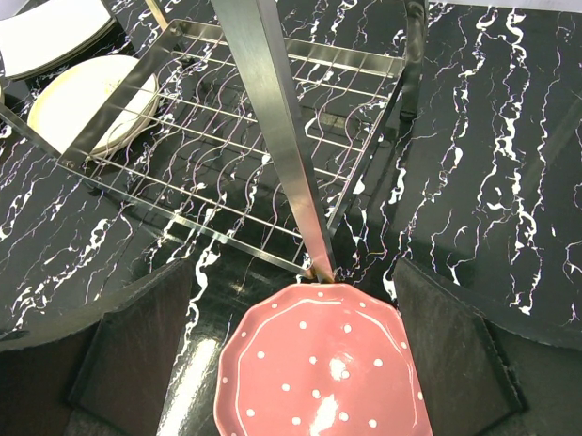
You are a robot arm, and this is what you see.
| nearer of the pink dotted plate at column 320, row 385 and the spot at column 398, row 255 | The pink dotted plate at column 320, row 385 |
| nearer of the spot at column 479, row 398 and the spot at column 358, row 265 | The spot at column 479, row 398 |
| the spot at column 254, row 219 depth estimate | 418 millimeters |
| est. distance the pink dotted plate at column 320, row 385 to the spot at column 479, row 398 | 283 millimeters |
